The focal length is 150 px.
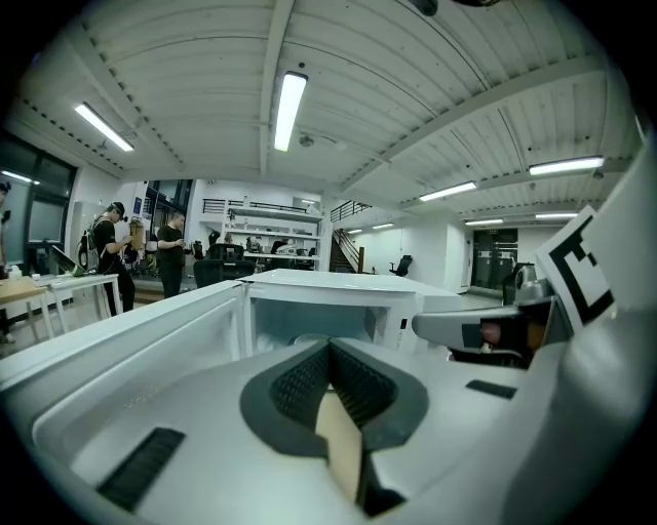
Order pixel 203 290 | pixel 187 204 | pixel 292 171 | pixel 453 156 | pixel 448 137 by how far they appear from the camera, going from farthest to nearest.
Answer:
pixel 187 204
pixel 292 171
pixel 453 156
pixel 448 137
pixel 203 290

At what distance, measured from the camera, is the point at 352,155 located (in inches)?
97.03

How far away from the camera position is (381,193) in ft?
12.785

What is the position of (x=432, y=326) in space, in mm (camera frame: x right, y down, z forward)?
(98, 62, 123)

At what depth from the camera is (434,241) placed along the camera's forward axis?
4.293m

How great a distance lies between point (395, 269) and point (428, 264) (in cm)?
113.8

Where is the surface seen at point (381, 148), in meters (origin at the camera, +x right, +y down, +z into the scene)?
(0.891, -1.878, 2.180)

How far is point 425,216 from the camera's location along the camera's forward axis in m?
4.501

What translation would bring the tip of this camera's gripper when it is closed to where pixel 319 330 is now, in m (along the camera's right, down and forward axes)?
(-0.036, 0.193, 0.407)

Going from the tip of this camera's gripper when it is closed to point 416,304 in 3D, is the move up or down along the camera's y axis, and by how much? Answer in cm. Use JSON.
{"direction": "down", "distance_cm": 3.2}

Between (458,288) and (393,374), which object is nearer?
(393,374)

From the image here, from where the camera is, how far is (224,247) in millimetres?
1102

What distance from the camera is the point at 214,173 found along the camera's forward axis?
8.833ft

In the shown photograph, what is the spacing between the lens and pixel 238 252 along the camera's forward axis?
1222 mm

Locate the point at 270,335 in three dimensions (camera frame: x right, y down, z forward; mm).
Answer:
(-173, 228, 428)

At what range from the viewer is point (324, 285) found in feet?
0.968

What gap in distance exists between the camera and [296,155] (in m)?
2.538

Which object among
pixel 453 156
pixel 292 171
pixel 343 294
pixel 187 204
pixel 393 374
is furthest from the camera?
pixel 187 204

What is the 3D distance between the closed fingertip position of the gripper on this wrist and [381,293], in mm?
201

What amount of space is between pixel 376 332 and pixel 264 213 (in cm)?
303.6

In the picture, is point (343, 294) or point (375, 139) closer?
point (343, 294)

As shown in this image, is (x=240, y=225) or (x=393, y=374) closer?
(x=393, y=374)

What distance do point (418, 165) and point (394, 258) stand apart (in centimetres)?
341.1

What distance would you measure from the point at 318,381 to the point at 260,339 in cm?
34.8

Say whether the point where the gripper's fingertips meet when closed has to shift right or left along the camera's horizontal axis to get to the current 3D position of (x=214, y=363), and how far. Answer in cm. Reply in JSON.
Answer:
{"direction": "left", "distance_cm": 18.8}

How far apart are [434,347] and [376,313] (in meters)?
0.162

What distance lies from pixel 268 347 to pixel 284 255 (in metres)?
2.624
